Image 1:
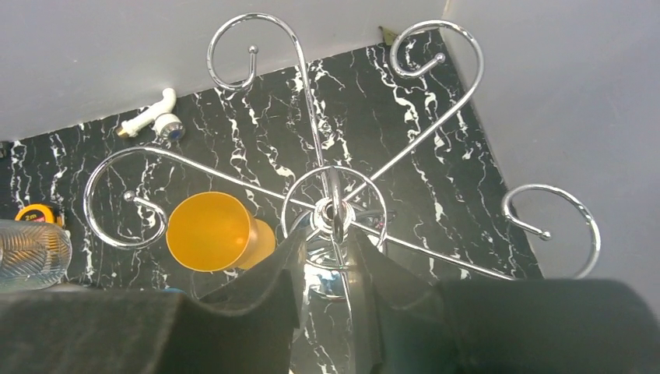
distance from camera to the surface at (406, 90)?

55.1 cm

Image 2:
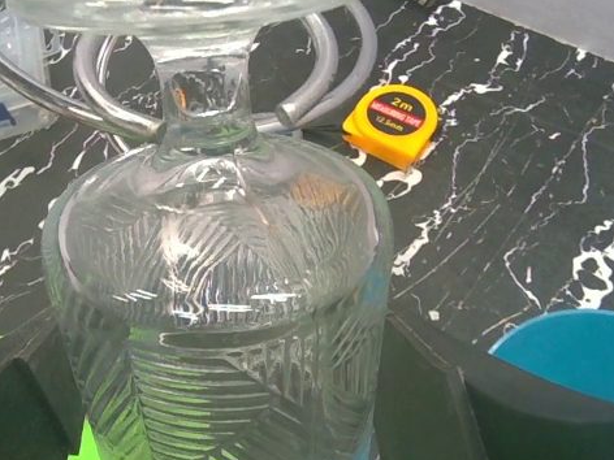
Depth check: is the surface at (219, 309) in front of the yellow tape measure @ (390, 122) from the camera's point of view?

yes

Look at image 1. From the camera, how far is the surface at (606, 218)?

33.1 cm

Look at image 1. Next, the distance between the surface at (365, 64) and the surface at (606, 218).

39.6 cm

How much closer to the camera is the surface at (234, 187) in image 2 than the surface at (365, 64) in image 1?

45.6 cm

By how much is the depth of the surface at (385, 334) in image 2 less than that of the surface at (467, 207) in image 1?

37.8 cm

